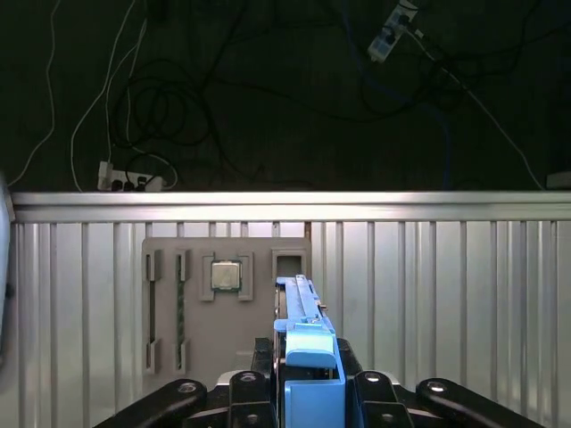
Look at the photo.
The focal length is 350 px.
From where the picture was taken, the spot at (x=47, y=68) is about 127 centimetres away.
The camera sees the spot at (x=48, y=261) at a depth of 44 centimetres.
The segment joining the spot at (x=47, y=68) and the spot at (x=150, y=89) has a length of 39 centimetres.
The z-distance from the camera to the spot at (x=479, y=41) is 129 centimetres.
